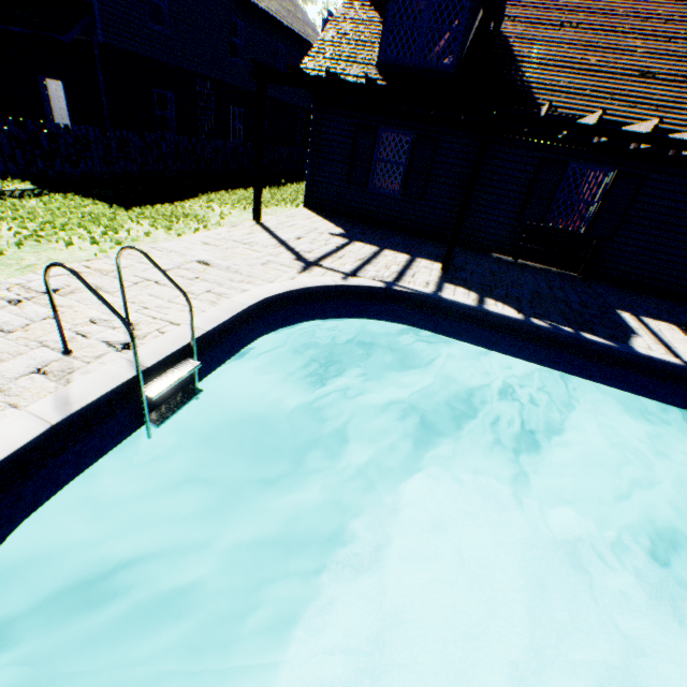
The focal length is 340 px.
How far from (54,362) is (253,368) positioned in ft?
8.63

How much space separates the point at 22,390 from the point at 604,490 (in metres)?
8.49

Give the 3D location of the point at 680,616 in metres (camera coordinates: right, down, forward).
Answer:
(4.49, 3.64, 4.58)

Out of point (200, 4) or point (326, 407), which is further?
point (200, 4)

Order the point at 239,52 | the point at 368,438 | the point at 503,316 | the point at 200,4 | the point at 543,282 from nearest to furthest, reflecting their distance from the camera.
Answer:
the point at 503,316 → the point at 368,438 → the point at 543,282 → the point at 200,4 → the point at 239,52

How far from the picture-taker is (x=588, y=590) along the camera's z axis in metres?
4.67

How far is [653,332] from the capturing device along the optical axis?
21.4 ft

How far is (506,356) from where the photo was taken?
6168 mm

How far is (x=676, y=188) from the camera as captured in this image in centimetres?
812

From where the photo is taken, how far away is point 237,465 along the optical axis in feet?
17.9

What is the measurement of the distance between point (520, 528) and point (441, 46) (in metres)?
17.8

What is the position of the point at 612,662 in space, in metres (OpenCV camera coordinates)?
(3.13, 3.72, 4.00)

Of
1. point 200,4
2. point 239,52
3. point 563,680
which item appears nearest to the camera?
point 563,680

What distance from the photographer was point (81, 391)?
282cm

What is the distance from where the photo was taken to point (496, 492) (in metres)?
5.83

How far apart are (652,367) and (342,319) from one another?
505 centimetres

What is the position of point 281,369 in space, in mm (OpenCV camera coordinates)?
(-1103, 470, 6141)

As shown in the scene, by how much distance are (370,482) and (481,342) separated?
3121 millimetres

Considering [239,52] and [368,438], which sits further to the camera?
[239,52]

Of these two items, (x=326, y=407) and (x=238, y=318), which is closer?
(x=238, y=318)

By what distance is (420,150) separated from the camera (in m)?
9.53

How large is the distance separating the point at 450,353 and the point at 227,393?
4.05 m

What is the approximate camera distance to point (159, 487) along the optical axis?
13.4 ft
